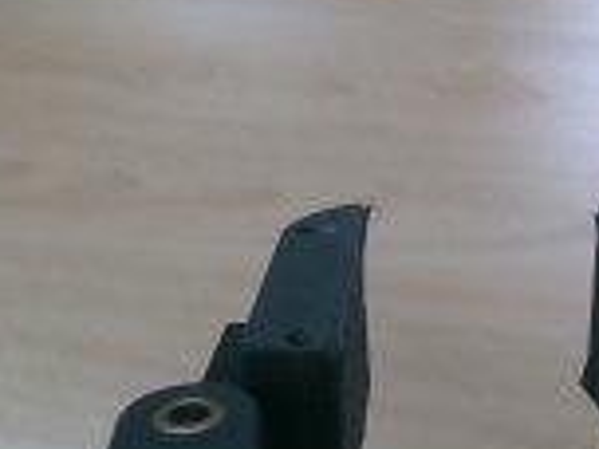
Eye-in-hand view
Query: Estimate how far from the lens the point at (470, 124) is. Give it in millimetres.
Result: 285 mm
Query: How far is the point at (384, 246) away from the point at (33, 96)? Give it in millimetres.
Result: 153 mm
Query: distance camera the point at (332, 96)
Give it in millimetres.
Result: 306 mm
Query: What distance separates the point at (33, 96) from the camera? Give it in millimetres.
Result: 328 mm
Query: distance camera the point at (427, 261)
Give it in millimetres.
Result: 244 mm
